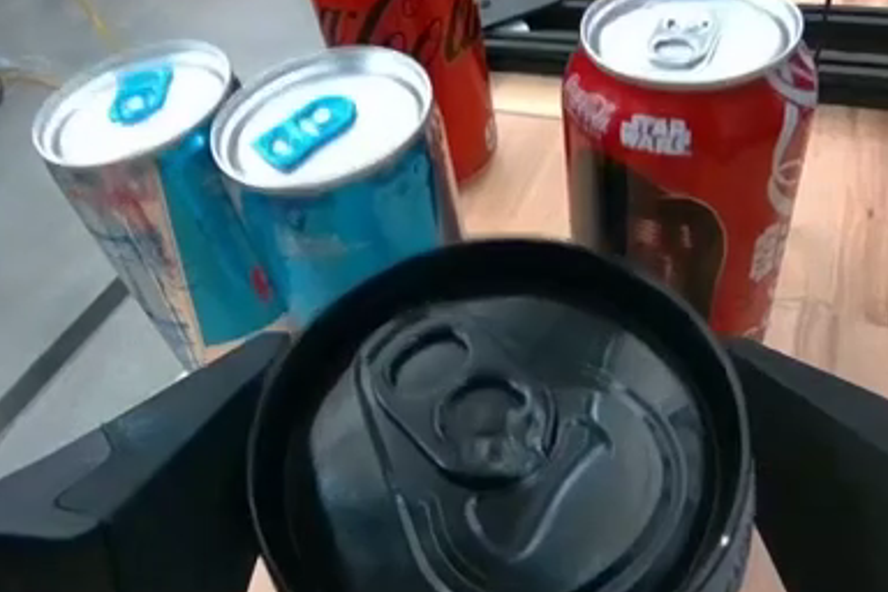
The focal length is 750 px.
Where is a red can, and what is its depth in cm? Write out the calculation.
Pixel: (690, 77)
Opposite edges: (565, 119), (799, 171)
Size in the image = √((799 - 565)² + (171 - 119)²) = 240 px
Actual size ≈ 6.1 cm
Depth = focal length · actual size / size in the image = 750 · 6.1 / 240 = 19.1 cm
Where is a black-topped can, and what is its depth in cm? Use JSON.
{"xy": [505, 475], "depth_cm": 7.8}
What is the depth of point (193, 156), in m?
0.18
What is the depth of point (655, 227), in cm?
19.9
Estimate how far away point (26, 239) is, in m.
1.86
